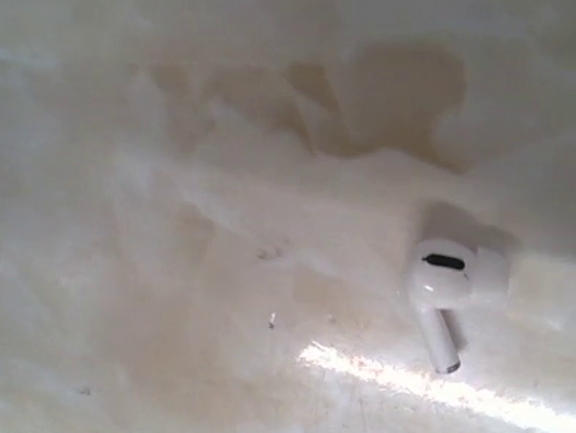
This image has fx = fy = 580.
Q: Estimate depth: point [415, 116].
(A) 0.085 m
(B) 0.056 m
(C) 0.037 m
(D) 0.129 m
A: D
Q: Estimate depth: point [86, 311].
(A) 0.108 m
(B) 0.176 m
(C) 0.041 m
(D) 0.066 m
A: B
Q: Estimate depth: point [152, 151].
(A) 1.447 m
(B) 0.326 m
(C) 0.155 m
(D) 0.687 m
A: C
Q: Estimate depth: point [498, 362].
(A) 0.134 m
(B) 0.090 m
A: A
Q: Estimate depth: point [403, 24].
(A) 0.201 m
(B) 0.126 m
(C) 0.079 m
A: B
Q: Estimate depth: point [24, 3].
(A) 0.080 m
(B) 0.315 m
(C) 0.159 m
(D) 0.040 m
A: C
